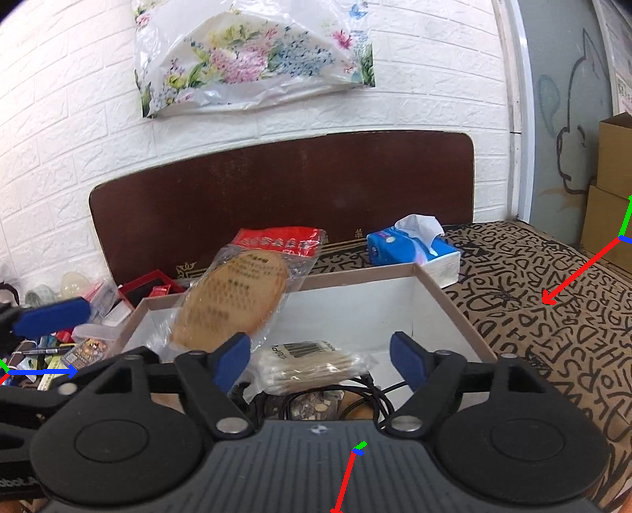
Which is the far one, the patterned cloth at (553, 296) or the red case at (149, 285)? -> red case
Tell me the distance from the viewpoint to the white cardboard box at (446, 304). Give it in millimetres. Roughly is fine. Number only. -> 229
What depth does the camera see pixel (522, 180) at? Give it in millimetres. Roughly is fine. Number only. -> 660
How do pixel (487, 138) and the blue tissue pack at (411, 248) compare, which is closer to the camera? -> blue tissue pack at (411, 248)
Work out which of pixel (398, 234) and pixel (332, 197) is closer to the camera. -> pixel (398, 234)
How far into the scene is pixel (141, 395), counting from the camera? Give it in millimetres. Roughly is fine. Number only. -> 60
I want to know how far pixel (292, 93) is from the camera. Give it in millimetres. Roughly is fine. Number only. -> 461
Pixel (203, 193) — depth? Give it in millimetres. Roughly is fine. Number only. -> 493
